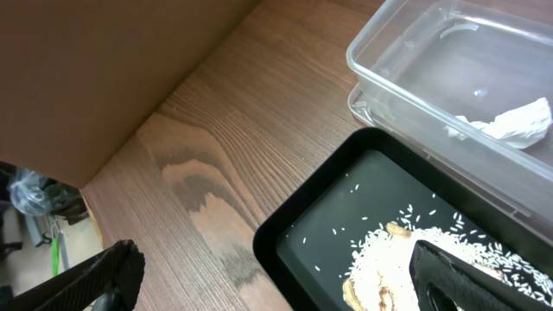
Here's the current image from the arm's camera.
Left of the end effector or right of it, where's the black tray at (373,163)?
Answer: right
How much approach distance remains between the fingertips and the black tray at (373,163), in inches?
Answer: 8.3
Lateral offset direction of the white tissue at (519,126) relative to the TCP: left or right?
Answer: right
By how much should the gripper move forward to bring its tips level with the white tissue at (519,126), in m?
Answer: 0.164
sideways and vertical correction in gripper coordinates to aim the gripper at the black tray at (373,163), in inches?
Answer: right: 4.3, down: 3.0
